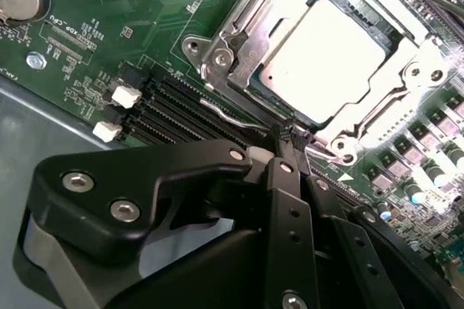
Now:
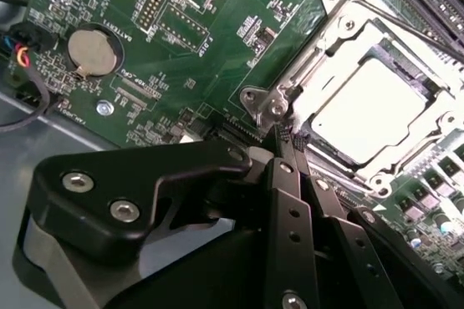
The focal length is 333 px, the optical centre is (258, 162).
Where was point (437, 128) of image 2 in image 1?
[402, 83]
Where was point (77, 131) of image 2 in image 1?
[9, 88]
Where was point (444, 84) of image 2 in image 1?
[406, 31]
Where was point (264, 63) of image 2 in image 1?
[206, 8]
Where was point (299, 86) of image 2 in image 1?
[244, 32]
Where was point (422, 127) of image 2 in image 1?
[384, 81]
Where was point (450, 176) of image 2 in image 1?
[419, 140]
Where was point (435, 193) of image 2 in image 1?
[405, 160]
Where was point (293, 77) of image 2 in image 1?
[237, 21]
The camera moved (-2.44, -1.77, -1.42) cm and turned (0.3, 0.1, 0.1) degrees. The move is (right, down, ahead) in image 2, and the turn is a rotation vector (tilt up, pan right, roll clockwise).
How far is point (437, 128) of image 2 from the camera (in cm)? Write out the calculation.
In image 1: (402, 83)
Lens distortion: small
Corrected for the turn = (402, 83) rotated by (-0.3, -0.1, -0.1) degrees = (401, 85)
Shift in y = 85 - 128 = -43 px
Pixels from centre = 85 - 162 = -77 px
Depth = (focal length * move down - pixels from centre * move ahead) / shift = (333 * (-1.77) - (-77) * (-1.42)) / (-43) = (-589.41 - 109.34) / (-43) = -698.75 / (-43) = 16.2 cm
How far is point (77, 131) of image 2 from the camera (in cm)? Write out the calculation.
In image 1: (9, 88)
Lens distortion: small
Corrected for the turn = (9, 88) rotated by (-0.3, -0.1, -0.1) degrees = (8, 90)
Shift in x = 8 - 77 = -69 px
Pixels from centre = 8 - 258 = -250 px
Depth = (focal length * move right - pixels from centre * move ahead) / shift = (333 * (-2.44) - (-250) * (-1.42)) / (-69) = (-812.52 - 355) / (-69) = -1167.52 / (-69) = 16.9 cm
